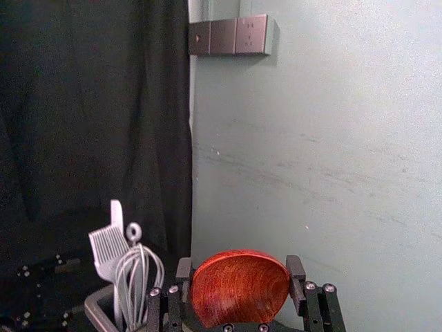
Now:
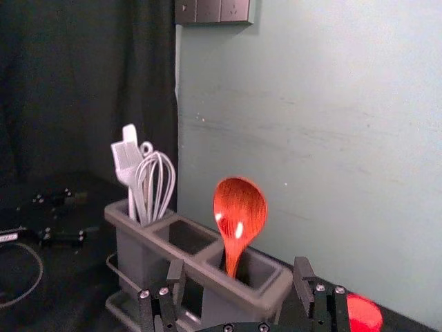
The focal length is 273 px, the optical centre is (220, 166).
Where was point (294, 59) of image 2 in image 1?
[315, 93]
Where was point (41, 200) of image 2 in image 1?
[26, 274]
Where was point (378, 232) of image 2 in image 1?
[418, 292]
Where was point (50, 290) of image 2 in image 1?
out of view
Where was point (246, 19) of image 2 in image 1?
[263, 50]
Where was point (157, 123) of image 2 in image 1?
[171, 156]
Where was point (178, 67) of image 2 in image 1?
[192, 98]
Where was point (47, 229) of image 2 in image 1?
[26, 315]
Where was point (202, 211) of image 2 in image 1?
[216, 247]
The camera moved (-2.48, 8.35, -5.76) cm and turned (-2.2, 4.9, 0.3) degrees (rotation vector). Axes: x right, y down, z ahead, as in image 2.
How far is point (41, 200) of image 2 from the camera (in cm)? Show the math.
In image 1: (26, 274)
Lens distortion: small
With the camera's turn undone = (26, 274) rotated by (2.2, -4.9, -0.3) degrees = (-8, 270)
Disparity in y = 270 - 200 = 70 px
Pixels from centre = 270 - 166 = 104 px
Depth = (focal length × move down - pixels from centre × move ahead) / disparity = (273 × 8.35 - 104 × (-5.76)) / 70 = (2279.55 - (-599.04)) / 70 = 2878.59 / 70 = 41.1 cm
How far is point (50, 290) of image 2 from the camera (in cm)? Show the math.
In image 1: out of view, so can't triangulate
Depth by eye ≈ 40.9 cm
